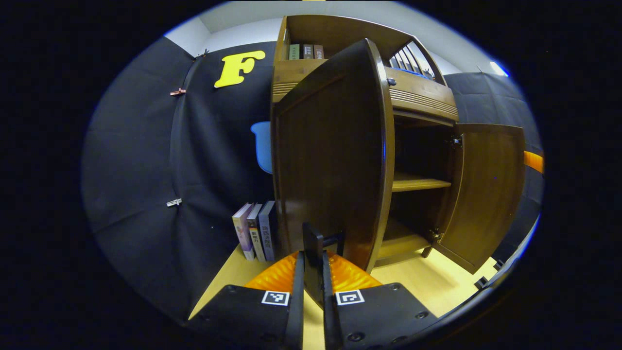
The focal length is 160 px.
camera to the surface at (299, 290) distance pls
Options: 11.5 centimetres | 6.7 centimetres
6.7 centimetres
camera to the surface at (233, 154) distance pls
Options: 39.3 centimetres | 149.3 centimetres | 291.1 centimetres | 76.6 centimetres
76.6 centimetres
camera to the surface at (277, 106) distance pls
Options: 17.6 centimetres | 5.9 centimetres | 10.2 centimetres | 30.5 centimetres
30.5 centimetres
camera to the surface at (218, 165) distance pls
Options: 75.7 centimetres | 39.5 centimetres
75.7 centimetres
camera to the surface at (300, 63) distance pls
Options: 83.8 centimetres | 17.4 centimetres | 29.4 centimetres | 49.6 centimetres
29.4 centimetres
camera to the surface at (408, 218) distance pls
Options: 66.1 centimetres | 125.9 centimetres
66.1 centimetres
